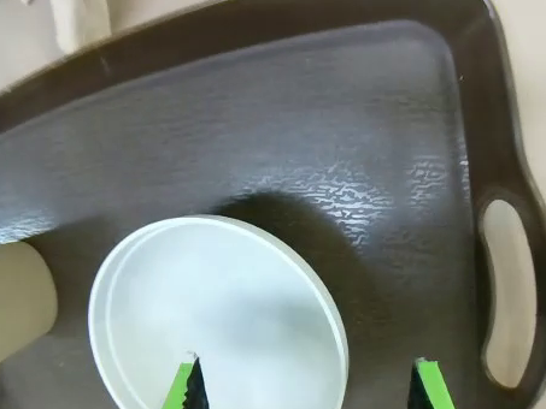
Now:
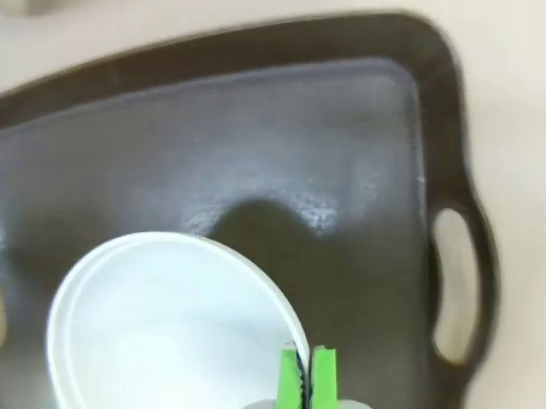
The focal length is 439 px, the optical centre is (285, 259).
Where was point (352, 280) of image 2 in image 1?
[386, 287]
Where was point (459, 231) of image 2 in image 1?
[513, 226]
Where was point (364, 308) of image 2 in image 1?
[401, 319]
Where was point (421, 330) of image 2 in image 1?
[468, 344]
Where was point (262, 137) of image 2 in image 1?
[273, 121]
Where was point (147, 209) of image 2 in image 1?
[153, 210]
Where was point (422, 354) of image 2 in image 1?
[469, 372]
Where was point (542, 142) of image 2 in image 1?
out of view
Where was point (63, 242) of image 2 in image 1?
[70, 248]
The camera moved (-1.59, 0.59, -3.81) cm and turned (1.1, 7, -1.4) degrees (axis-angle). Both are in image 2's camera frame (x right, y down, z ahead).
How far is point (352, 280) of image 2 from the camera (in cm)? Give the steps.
Match in image 1: (386, 287)
Lens distortion: small
Corrected for the turn = (386, 287) rotated by (-1.1, -7, 1.4) degrees = (330, 297)
Disparity in x = 330 − 352 = -22 px
Pixels from centre = 330 − 285 = 45 px
Depth = (focal length × move right − pixels from centre × move ahead) ÷ disparity = (439 × (-1.59) − 45 × (-3.81)) ÷ (-22) = (-698.01 − (-171.45)) ÷ (-22) = -526.56 ÷ (-22) = 23.9 cm
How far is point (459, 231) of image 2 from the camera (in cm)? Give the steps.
Match in image 1: (513, 226)
Lens distortion: too large to triangulate
Depth by eye ≈ 22.8 cm
